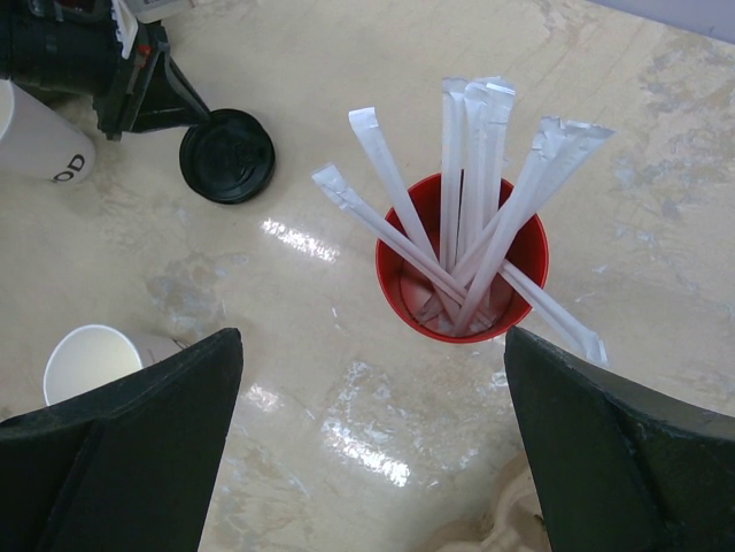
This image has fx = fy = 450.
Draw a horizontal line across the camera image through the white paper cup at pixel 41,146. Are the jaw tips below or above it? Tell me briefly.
The jaw tips appear below the white paper cup at pixel 41,146 in the camera image.
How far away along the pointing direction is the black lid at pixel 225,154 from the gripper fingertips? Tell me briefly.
Something like 0.304 m.
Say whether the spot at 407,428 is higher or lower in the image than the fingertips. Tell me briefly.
In the image, the spot at 407,428 appears lower than the fingertips.
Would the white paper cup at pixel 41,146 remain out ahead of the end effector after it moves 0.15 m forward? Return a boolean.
true
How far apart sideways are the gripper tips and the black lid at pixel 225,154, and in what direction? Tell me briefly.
0.150 m left or so.
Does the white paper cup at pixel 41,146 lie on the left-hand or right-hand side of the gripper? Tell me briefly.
Left!
